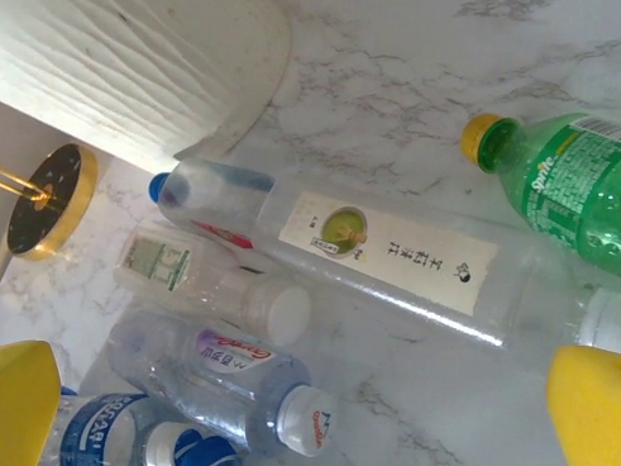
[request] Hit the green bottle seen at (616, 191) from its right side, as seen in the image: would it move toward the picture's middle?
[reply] yes
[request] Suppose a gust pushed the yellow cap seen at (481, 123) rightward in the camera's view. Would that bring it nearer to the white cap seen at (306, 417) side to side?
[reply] no
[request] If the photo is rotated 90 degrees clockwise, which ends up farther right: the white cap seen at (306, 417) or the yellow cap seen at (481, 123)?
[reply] the yellow cap
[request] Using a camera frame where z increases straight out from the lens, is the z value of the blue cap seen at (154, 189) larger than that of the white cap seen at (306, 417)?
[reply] yes
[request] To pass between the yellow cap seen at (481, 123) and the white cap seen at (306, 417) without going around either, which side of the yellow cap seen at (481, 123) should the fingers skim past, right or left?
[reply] left
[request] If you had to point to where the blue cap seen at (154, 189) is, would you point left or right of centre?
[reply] left
